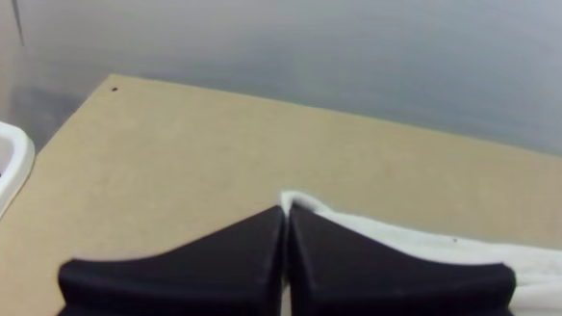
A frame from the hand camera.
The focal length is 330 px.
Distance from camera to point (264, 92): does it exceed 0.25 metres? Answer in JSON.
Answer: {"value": true}
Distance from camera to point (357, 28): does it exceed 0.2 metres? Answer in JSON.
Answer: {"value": true}
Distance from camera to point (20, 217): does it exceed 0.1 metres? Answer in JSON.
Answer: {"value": true}
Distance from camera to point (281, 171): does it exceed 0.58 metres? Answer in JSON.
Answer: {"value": false}
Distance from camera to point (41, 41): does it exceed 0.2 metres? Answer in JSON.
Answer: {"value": true}
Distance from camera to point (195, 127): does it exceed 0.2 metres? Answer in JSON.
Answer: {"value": true}
